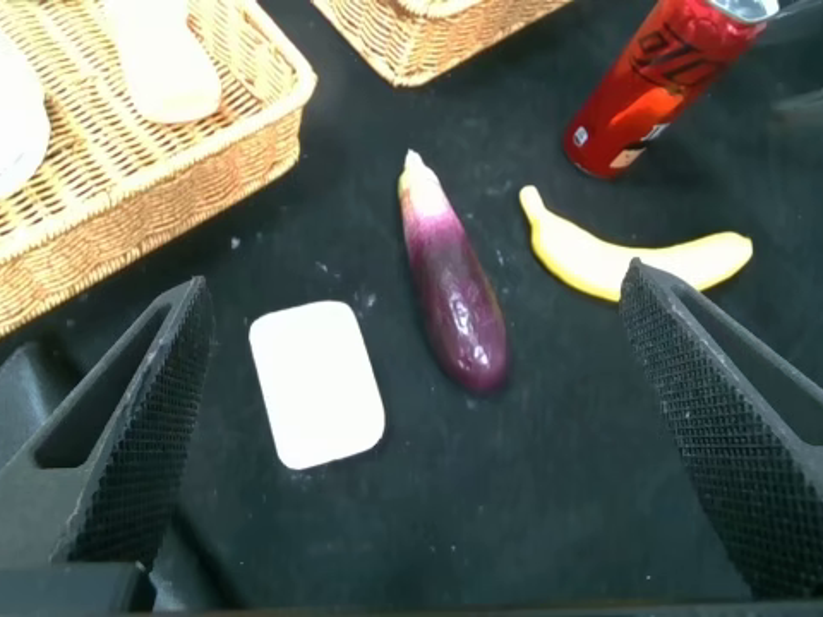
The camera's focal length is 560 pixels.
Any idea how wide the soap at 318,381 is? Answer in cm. 6.1 centimetres
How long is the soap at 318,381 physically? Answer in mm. 86 millimetres
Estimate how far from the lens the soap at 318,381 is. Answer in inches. 11.7 inches
